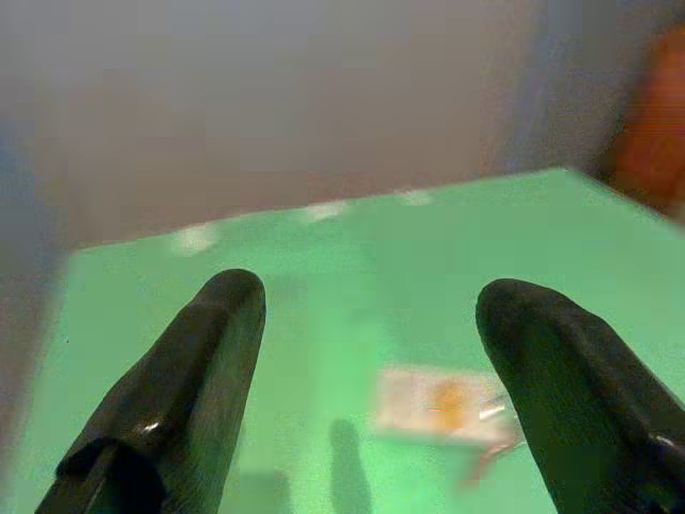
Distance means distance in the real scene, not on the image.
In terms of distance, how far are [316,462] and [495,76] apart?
2.769 ft

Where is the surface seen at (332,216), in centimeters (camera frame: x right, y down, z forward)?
(-1.6, -4.6, 46.2)

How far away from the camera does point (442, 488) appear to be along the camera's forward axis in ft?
0.824

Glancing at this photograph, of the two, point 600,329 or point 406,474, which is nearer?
point 600,329

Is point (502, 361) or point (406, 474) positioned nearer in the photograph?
point (502, 361)

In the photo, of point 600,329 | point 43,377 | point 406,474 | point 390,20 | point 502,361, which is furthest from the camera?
point 390,20

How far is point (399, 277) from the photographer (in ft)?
1.282

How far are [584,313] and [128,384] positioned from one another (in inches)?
2.99

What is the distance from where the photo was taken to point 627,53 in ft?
3.048

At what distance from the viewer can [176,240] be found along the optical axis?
43.1cm

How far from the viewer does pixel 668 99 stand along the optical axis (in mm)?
897

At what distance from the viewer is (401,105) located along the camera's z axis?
2.789 feet

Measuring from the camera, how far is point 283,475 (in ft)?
0.831

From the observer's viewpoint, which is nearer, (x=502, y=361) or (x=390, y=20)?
(x=502, y=361)

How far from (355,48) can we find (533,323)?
0.803 meters

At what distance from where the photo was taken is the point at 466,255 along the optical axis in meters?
0.420

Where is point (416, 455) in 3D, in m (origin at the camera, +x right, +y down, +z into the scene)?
(0.042, 0.119, 0.265)

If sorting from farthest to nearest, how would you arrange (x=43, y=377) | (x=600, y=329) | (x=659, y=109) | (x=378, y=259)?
(x=659, y=109), (x=378, y=259), (x=43, y=377), (x=600, y=329)

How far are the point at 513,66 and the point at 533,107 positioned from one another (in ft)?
0.373

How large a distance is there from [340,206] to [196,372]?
42.2 cm

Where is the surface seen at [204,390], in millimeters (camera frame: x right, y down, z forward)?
(-21, 19, 64)

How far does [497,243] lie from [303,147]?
506mm

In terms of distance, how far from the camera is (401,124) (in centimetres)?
87.1
